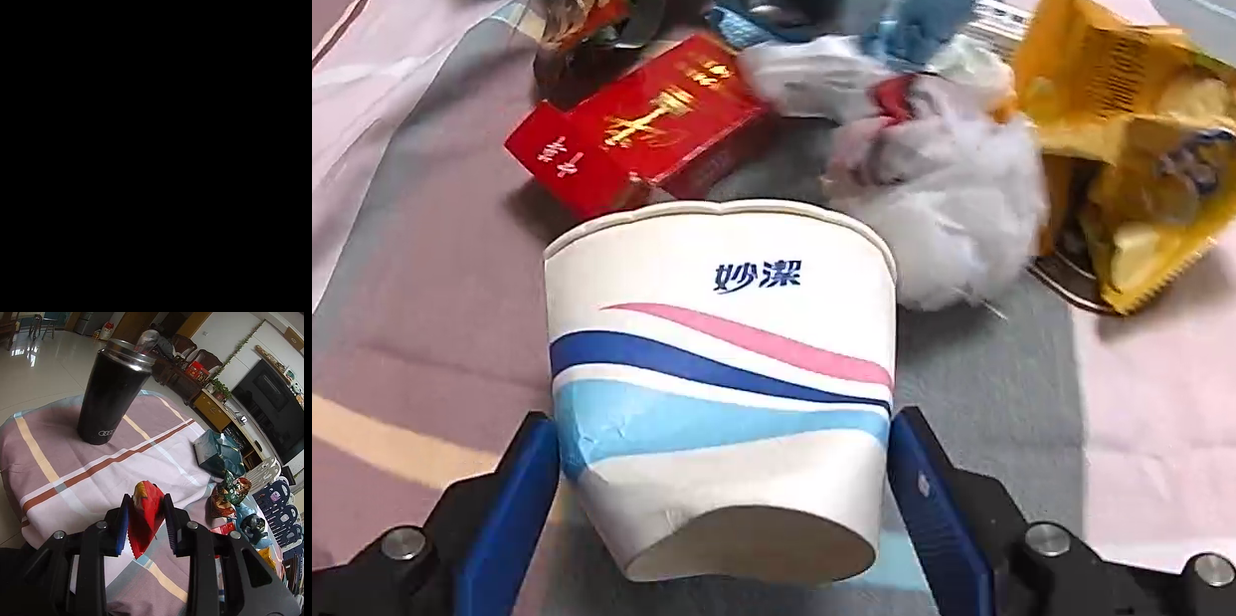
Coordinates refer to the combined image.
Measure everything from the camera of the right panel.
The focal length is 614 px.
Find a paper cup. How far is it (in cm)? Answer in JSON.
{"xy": [723, 386], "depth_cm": 10.9}
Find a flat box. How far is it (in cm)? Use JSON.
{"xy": [643, 132], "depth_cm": 21.9}
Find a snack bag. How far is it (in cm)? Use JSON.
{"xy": [1145, 157], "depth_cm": 17.8}
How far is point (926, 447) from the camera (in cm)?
9.6
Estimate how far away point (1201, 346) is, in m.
0.185
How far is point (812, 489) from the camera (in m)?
0.097
